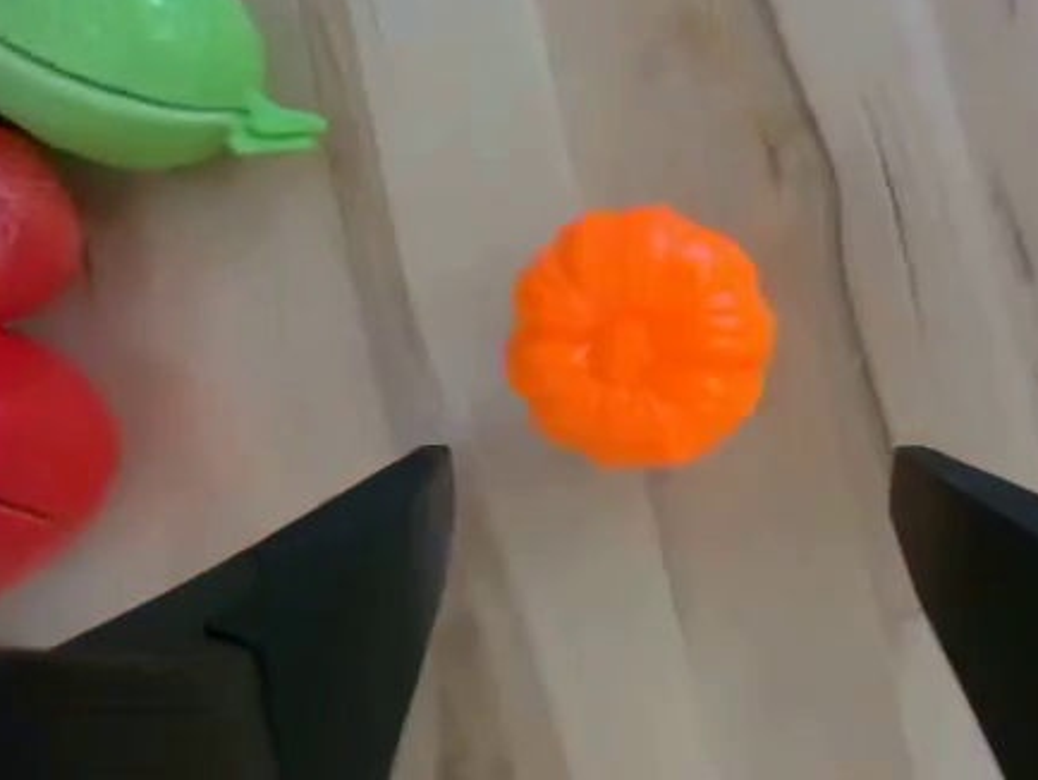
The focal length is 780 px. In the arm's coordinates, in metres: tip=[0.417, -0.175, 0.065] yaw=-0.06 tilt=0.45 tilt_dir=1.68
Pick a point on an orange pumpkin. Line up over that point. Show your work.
Orange pumpkin: at (642, 333)
Going straight down, the gripper lands at: (692, 462)
Offset right in the image ≈ -0.009 m
Offset up in the image ≈ 0.024 m
Image right, in the arm's axes = (cos(yaw), sin(yaw)) = (cos(-0.06), sin(-0.06)) = (0.998, -0.060)
Image up, in the arm's axes = (-sin(yaw), cos(yaw)) = (0.060, 0.998)
Move = offset right × image right + offset up × image up = -0.009 × (0.998, -0.060) + 0.024 × (0.060, 0.998) = (-0.008, 0.024) m
Goal = tip + move = (0.417, -0.175) + (-0.008, 0.024) = (0.409, -0.151) m
Distance to move = √((-0.008)² + 0.024²) = 0.025 m
Lined up already (within 0.02 m)? 0.025 ≥ 0.02, so no
